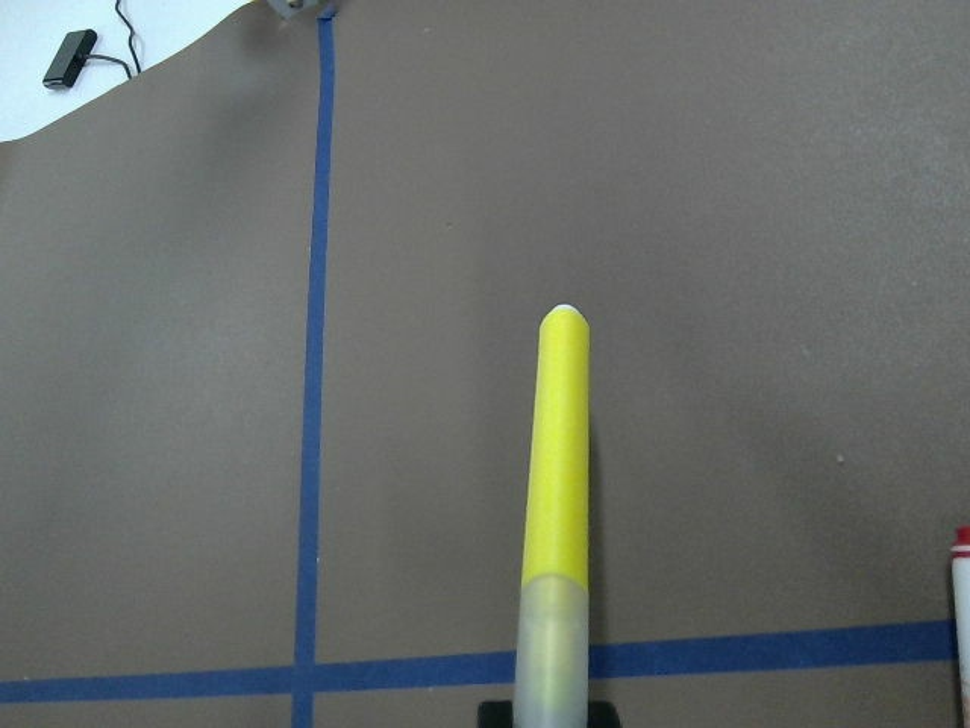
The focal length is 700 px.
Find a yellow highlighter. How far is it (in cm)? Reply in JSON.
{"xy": [553, 607], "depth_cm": 15.2}
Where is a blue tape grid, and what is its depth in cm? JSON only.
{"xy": [914, 640], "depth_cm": 19.0}
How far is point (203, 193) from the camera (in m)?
0.414
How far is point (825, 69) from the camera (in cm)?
26.2
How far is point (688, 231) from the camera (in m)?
0.264
